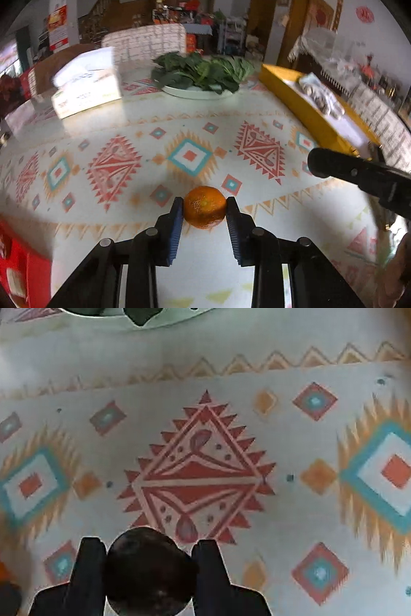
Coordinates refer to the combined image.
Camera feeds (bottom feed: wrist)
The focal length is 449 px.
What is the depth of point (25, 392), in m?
0.300
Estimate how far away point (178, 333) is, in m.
0.283
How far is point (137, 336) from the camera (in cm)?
29.5
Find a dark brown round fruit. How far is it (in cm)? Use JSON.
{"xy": [150, 574], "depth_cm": 11.4}
